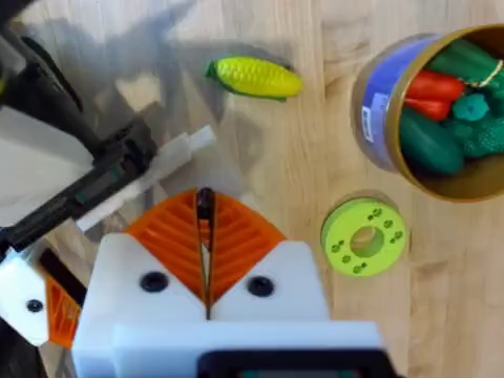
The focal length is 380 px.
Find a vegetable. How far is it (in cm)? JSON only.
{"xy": [250, 77], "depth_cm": 34.3}
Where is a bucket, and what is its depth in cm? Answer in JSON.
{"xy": [492, 173], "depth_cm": 33.3}
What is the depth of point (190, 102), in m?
0.379
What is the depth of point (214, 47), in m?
0.365
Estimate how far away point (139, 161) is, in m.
0.194
